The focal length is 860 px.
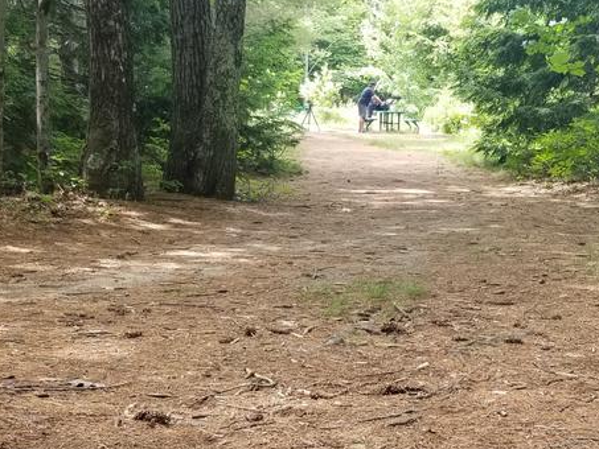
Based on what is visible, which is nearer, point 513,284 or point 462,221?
point 513,284

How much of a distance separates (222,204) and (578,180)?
6296mm

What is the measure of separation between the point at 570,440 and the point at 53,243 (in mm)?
6045

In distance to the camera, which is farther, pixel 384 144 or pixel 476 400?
pixel 384 144

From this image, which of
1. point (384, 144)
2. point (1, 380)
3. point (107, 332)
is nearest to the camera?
point (1, 380)

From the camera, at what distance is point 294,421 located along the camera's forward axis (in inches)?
138

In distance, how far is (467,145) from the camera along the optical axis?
892 inches

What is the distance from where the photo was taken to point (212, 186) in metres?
12.1

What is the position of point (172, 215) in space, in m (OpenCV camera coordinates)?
(-1.35, -0.09, 10.17)

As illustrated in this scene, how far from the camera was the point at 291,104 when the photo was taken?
29.8 metres

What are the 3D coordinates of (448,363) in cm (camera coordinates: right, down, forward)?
(73, 69, 421)

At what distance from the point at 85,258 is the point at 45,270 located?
1.94 feet

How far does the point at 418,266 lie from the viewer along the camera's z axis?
6.96m

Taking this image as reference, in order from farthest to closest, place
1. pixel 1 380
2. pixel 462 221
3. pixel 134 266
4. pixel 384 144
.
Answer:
1. pixel 384 144
2. pixel 462 221
3. pixel 134 266
4. pixel 1 380

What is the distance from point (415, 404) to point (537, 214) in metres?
7.40

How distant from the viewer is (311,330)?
16.2 ft

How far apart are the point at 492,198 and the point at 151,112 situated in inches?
214

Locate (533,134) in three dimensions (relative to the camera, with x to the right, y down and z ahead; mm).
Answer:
(4266, -1677, 15424)

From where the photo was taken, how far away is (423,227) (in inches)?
372

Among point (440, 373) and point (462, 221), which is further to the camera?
point (462, 221)

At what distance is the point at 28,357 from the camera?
14.6 feet

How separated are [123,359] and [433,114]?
31.1 metres

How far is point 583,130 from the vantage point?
13955 millimetres
